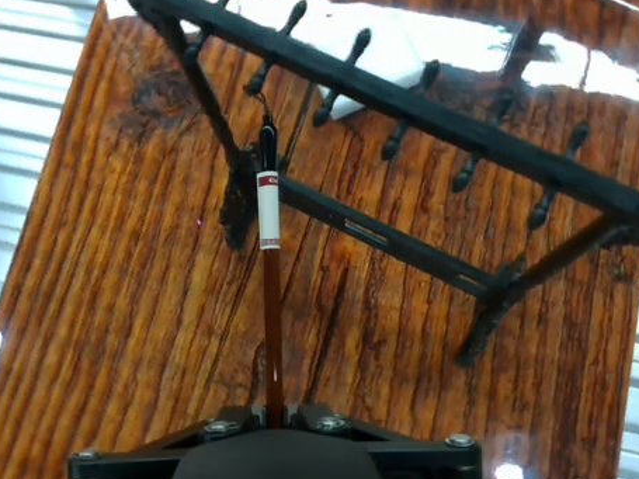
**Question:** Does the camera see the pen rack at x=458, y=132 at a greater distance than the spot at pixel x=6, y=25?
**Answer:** no

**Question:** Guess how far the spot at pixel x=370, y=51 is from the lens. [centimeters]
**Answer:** 66.4 centimeters

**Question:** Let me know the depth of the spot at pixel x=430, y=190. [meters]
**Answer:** 0.648 meters

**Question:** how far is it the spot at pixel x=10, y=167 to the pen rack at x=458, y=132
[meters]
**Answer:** 0.566 meters

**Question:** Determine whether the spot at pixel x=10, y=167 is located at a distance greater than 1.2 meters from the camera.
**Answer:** no

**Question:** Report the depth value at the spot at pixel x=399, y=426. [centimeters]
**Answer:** 58.8 centimeters

